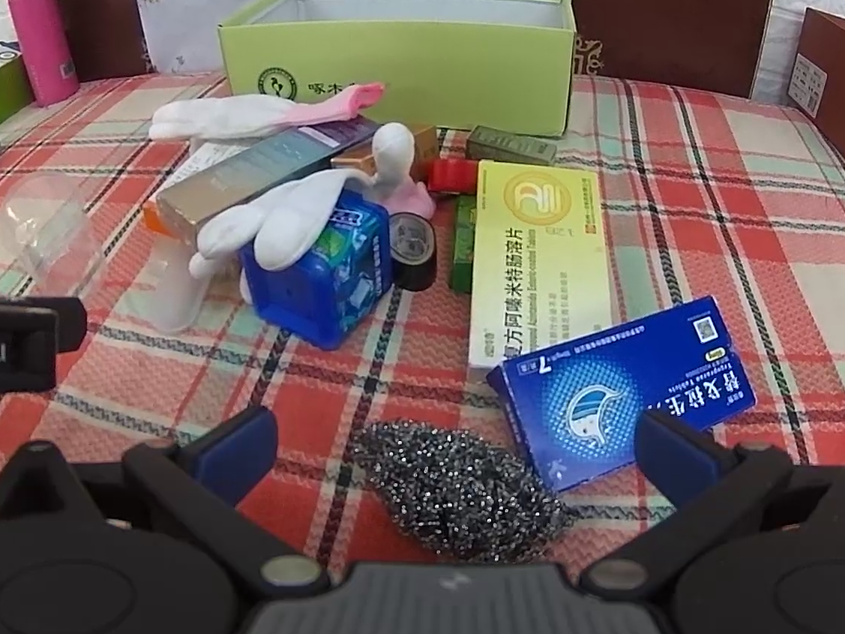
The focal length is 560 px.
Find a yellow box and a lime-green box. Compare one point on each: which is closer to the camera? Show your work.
Yellow box: pixel (541, 261), depth ≈ 26.7 cm
Lime-green box: pixel (462, 51), depth ≈ 38.0 cm
Depths: 26.7 < 38.0
Closer: yellow box
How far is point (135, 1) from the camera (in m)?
0.52
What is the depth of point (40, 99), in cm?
54.1
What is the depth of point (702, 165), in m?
0.40
